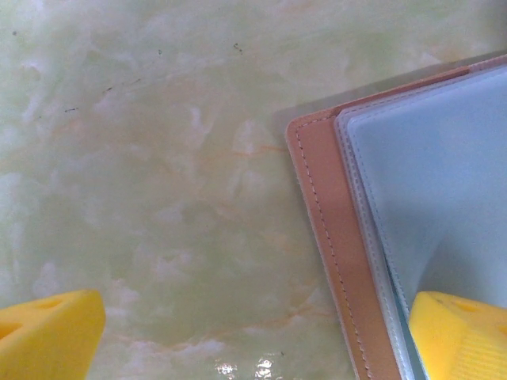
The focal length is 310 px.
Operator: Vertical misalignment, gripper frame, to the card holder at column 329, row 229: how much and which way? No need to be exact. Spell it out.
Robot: One centimetre up
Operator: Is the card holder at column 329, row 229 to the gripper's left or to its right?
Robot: Right
